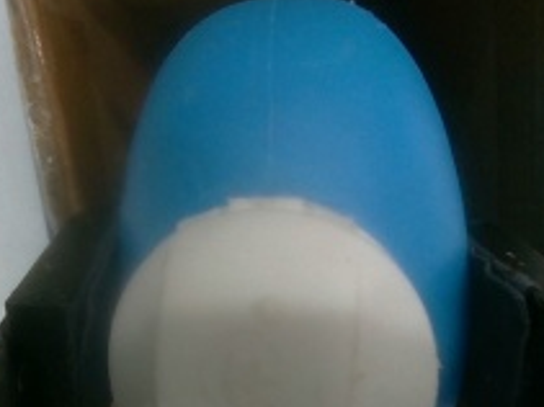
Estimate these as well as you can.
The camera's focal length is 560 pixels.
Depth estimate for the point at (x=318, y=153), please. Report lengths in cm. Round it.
8 centimetres
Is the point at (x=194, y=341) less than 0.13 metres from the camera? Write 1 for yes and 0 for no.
1
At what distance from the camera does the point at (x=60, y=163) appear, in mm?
91 millimetres
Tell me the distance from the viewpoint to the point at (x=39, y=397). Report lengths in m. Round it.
0.07 metres
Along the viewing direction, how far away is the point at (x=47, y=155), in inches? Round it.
4 inches
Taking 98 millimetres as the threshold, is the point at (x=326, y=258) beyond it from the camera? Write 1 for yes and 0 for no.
0
